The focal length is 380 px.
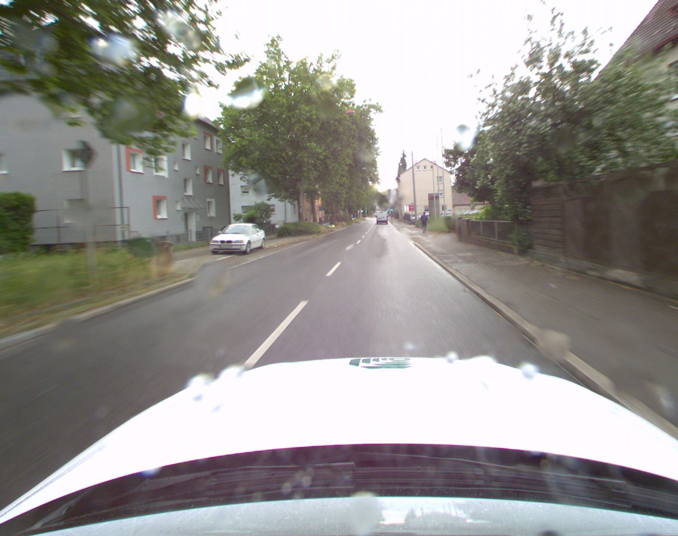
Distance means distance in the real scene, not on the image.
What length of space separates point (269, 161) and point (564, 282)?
2412cm

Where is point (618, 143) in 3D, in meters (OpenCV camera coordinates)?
(7.22, -3.12, 8.71)

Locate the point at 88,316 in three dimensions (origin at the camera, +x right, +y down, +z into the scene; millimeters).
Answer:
(-3949, 709, 6595)

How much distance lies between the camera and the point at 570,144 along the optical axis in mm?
8699

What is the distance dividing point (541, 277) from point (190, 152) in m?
28.4

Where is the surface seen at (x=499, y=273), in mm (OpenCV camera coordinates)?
(3792, 130, 8580)

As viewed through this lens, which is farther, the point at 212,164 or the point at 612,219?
the point at 212,164

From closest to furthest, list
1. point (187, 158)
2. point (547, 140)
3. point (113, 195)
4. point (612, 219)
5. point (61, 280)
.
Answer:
point (612, 219) < point (61, 280) < point (547, 140) < point (113, 195) < point (187, 158)

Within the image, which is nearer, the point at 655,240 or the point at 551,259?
the point at 655,240

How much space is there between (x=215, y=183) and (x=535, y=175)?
29.5 m

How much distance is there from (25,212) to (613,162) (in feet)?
80.0

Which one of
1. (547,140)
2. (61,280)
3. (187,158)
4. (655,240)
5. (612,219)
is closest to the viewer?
(655,240)

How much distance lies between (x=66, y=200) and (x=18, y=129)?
4585 millimetres

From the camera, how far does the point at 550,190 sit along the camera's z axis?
33.9ft

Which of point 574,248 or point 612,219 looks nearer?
point 612,219

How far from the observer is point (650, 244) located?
221 inches

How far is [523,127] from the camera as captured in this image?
9.25 meters

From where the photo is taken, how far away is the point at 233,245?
58.7 ft

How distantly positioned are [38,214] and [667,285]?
2732 centimetres

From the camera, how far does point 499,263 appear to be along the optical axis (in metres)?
9.91

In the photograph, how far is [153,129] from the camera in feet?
33.6

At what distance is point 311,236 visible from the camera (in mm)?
28207

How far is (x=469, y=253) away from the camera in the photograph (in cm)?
1303
